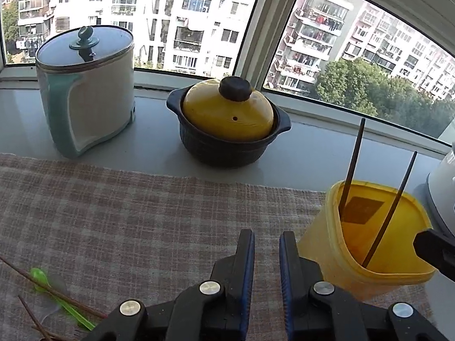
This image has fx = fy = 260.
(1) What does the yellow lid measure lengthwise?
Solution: About 0.141 meters
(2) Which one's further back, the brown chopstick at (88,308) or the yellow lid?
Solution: The yellow lid
